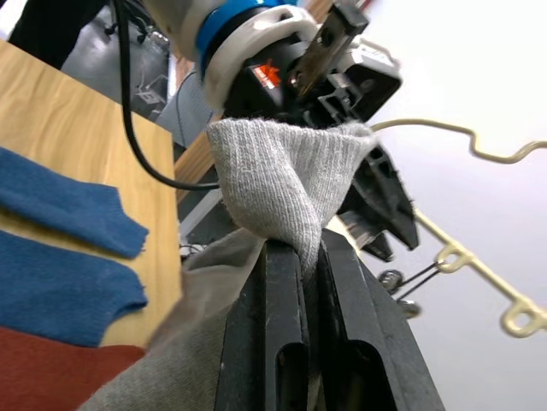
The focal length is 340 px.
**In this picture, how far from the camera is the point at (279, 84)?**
approximately 0.160 m

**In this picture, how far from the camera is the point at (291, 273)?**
approximately 0.072 m

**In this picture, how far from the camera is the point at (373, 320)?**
approximately 0.062 m

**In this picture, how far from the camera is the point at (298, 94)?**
approximately 0.155 m

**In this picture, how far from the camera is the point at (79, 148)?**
approximately 0.417 m

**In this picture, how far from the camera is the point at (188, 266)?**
approximately 0.164 m

